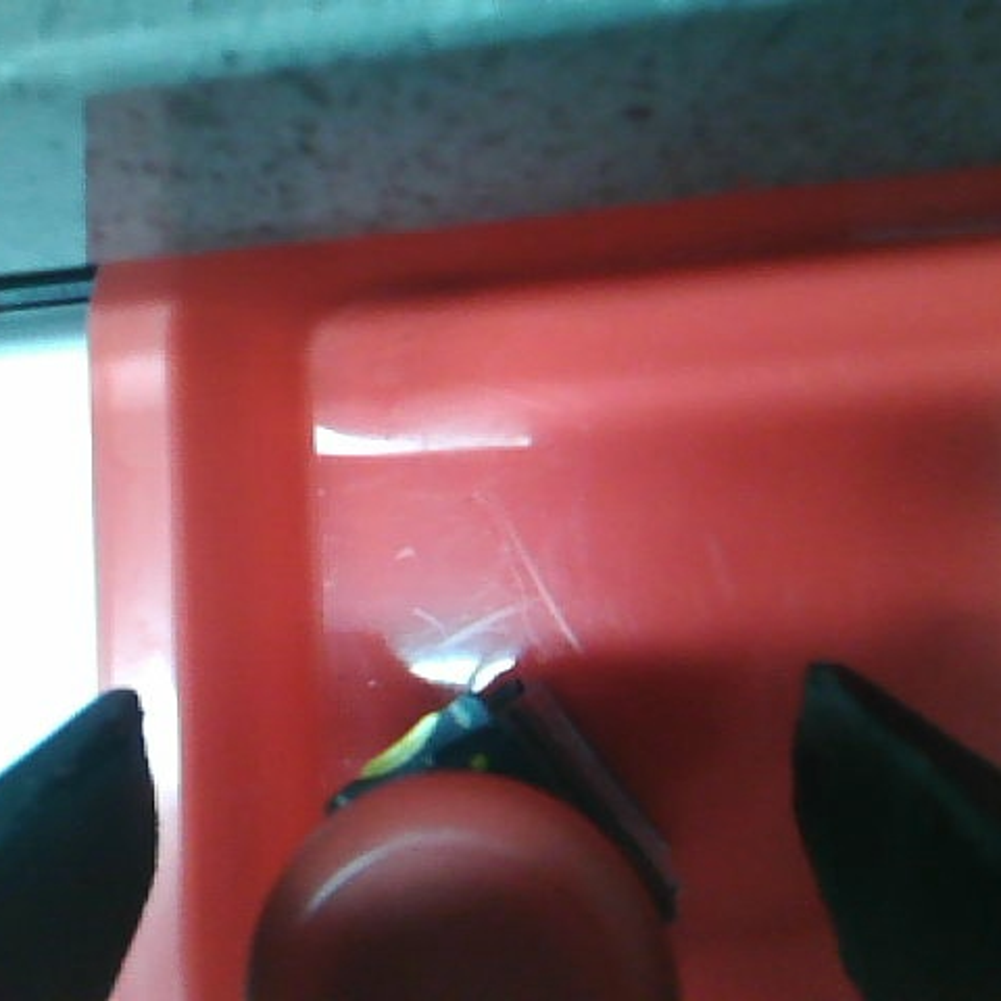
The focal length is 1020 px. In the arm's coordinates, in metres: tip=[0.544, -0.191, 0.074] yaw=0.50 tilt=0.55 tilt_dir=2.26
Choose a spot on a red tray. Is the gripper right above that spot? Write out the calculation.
Red tray: at (743, 480)
Spot straight below the gripper: (490, 758)
Offset right in the picture ≈ 0.036 m
Offset up in the picture ≈ 0.036 m
Picture right, in the arm's axes = (cos(yaw), sin(yaw)) = (cos(0.50), sin(0.50)) = (0.878, 0.479)
Picture up, in the arm's axes = (-sin(yaw), cos(yaw)) = (-0.479, 0.878)
Move = offset right × picture right + offset up × picture up = 0.036 × (0.878, 0.479) + 0.036 × (-0.479, 0.878) = (0.014, 0.049) m
New position = tip + move = (0.544, -0.191) + (0.014, 0.049) = (0.558, -0.142) m
Distance to move = √(0.014² + 0.049²) = 0.051 m
Lined up (within 0.02 m)? 0.051 ≥ 0.02, so no
